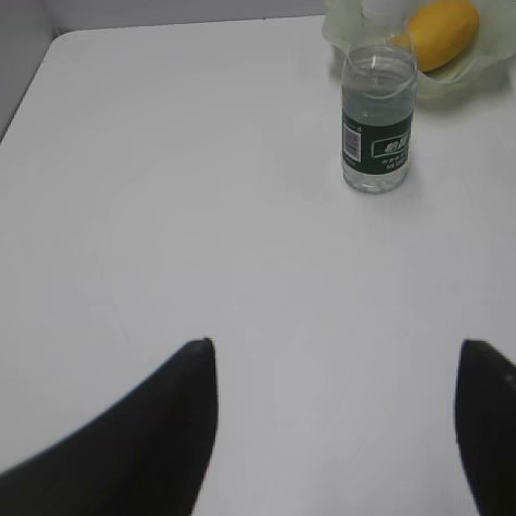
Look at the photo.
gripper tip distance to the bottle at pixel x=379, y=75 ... 31.5 centimeters
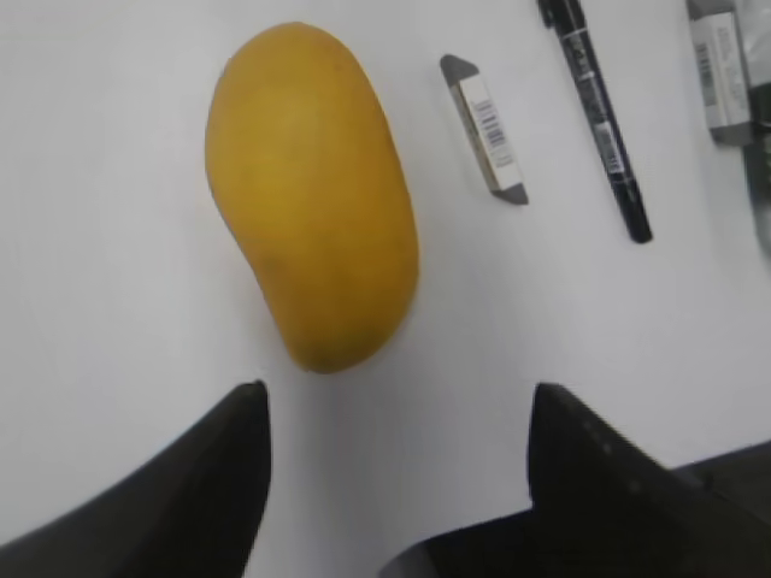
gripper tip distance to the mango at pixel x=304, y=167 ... 9.4 centimeters
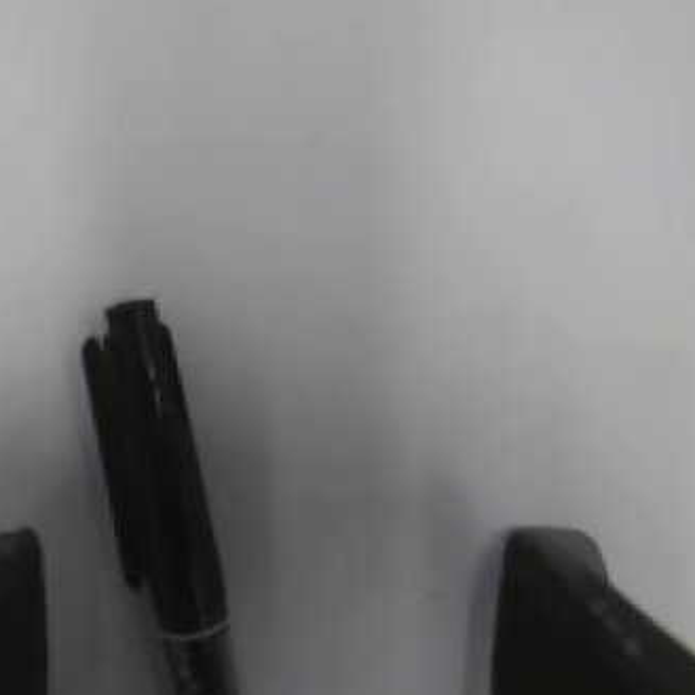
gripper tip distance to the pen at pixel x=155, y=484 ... 3.9 centimeters
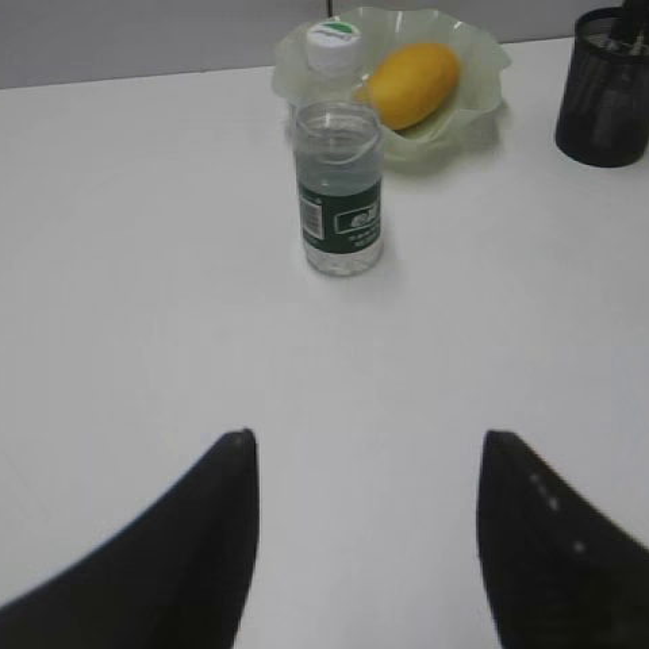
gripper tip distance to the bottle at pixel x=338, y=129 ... 31.8 centimeters
